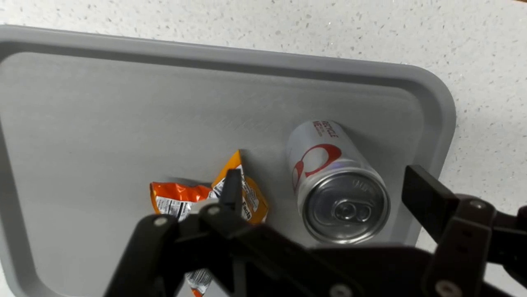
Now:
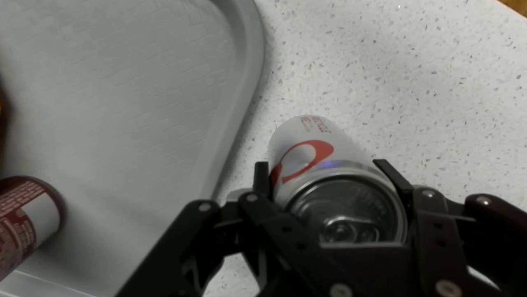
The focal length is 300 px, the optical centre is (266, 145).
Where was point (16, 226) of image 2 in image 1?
hidden
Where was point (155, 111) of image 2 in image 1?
hidden
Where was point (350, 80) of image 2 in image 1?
[510, 110]
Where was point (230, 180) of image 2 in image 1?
hidden
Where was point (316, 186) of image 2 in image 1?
moved
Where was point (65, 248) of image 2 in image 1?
hidden
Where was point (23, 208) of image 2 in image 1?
hidden
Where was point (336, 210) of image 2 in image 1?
moved
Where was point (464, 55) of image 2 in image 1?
out of view
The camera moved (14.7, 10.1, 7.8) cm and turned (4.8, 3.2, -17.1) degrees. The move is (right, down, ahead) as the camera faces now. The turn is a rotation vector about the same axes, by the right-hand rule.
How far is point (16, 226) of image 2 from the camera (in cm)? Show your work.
In image 1: hidden, so can't triangulate
Depth by eye ~ 19.6 cm
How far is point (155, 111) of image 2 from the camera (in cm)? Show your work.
In image 1: hidden, so can't triangulate
Depth by eye ~ 21.6 cm
